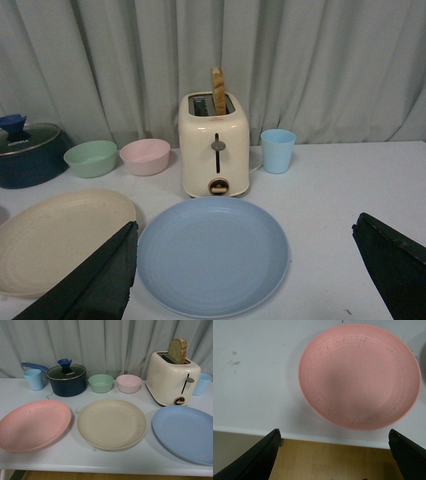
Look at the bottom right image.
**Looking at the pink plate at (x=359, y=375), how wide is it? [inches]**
8.6 in

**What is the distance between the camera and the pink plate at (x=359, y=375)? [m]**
0.273 m

